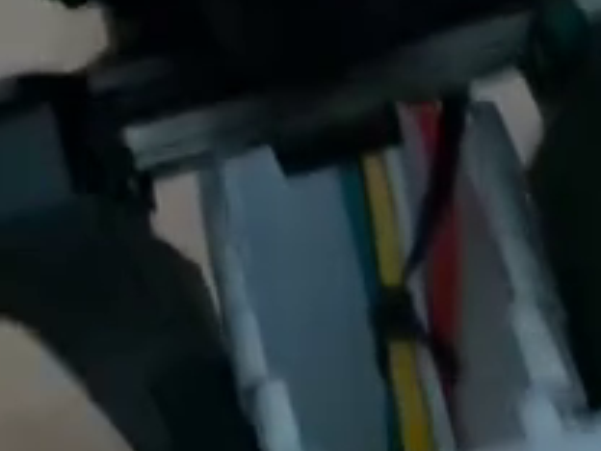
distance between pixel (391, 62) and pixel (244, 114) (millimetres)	21
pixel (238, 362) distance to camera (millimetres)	122
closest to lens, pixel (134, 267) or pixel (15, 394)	pixel (134, 267)
